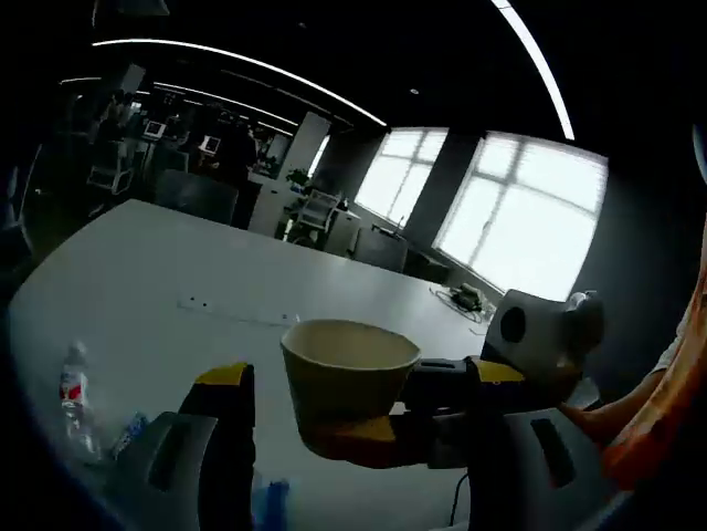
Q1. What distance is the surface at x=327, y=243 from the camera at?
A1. 11.5 feet

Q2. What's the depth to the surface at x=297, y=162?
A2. 17.4 feet

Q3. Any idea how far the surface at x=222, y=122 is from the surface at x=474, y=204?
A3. 11.4 feet

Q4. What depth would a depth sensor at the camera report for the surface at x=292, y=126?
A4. 17.2 feet

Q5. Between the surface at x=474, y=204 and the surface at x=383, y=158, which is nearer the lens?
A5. the surface at x=474, y=204

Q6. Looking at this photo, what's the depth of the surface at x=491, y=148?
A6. 7.9 feet

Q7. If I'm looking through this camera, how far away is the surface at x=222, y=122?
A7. 7.7 feet

